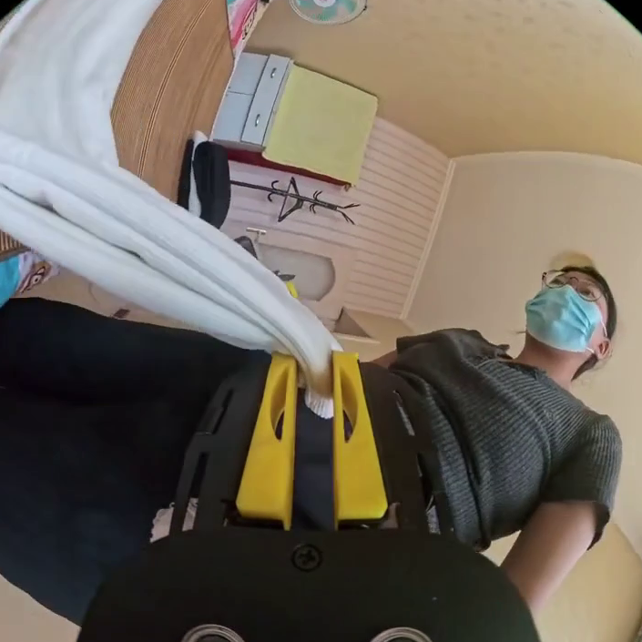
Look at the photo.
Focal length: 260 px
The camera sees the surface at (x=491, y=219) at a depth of 2.28 metres.
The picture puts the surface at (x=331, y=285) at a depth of 2.93 metres.
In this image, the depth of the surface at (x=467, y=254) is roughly 2.58 metres.
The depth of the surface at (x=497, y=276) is 2.21 metres.
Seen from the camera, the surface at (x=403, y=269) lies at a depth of 3.12 metres.
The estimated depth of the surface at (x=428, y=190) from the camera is 2.74 metres.
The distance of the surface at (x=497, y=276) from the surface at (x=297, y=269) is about 2.06 metres.
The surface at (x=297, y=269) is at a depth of 2.71 metres.
